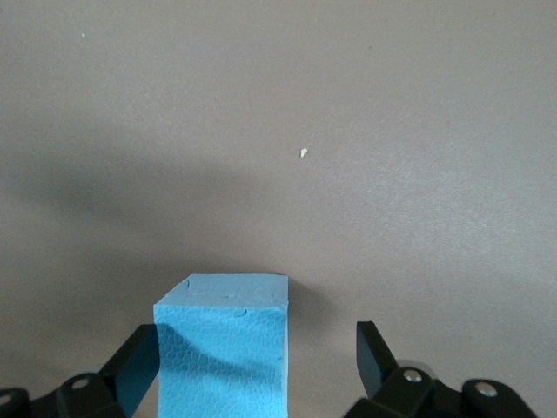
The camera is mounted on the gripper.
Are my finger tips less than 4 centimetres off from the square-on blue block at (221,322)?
yes
